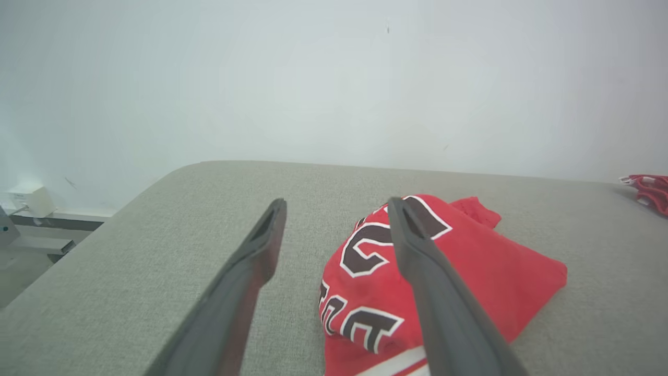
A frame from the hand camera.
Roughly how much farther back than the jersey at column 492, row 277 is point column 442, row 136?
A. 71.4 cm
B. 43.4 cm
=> B
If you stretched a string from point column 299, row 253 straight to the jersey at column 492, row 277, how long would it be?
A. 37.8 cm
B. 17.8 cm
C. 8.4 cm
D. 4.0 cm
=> B
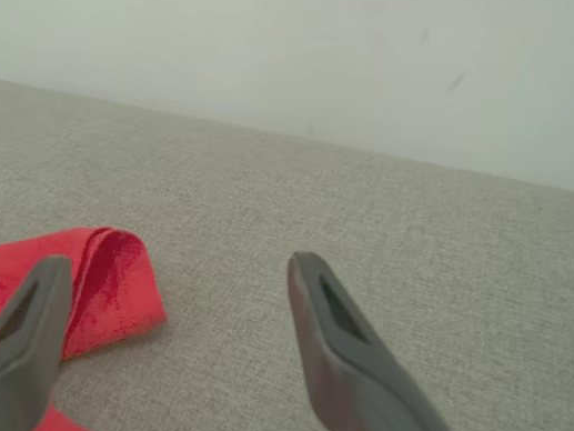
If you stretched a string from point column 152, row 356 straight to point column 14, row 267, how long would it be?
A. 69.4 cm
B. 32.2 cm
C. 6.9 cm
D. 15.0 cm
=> C
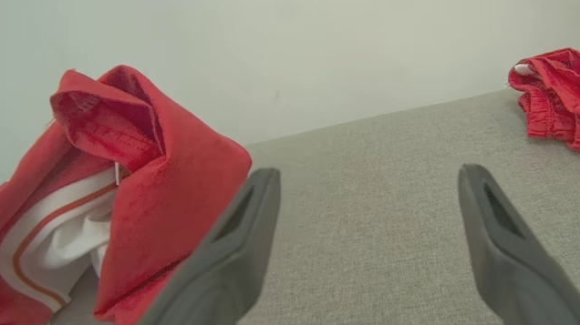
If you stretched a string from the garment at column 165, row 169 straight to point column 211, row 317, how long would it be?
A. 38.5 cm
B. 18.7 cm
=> B
